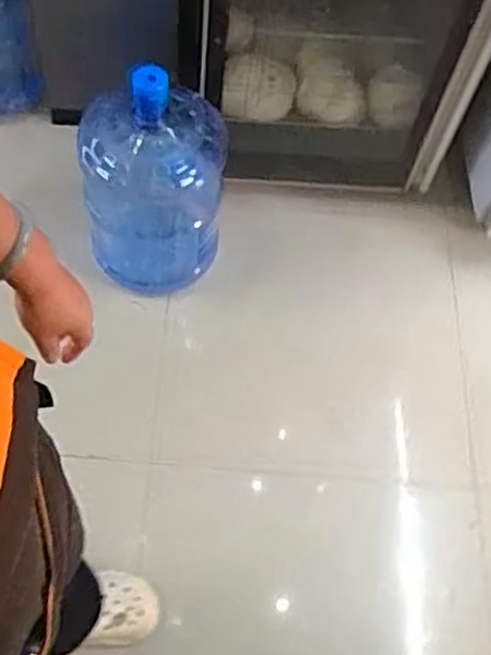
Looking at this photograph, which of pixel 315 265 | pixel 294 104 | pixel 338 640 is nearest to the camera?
pixel 338 640

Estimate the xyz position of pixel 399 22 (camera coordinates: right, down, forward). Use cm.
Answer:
(30.7, -60.9, 150.9)

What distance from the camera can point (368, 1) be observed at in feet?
4.875

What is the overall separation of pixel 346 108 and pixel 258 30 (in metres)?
0.261

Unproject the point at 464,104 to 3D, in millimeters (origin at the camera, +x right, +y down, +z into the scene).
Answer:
(458, -470, 1607)

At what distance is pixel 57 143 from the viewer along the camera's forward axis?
72.66 inches

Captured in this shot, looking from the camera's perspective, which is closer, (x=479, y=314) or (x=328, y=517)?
(x=328, y=517)

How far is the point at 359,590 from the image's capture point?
1.534 m

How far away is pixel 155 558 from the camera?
1.504 m

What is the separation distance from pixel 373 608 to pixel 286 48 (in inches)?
44.61

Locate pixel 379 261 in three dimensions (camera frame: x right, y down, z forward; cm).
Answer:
(31.4, -15.7, 181.2)

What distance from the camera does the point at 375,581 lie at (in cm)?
154.0

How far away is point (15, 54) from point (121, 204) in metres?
0.590

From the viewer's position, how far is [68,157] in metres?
1.875

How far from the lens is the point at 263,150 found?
1.738m

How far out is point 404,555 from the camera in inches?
61.63

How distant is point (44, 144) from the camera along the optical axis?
6.074ft

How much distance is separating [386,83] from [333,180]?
25.7 cm

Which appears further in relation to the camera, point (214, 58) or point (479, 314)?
point (479, 314)

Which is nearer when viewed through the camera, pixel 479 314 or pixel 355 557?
pixel 355 557

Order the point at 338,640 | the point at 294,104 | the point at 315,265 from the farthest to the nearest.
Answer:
1. the point at 315,265
2. the point at 294,104
3. the point at 338,640

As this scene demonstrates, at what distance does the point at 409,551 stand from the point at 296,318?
58.8 cm

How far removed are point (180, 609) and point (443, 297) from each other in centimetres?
89.7
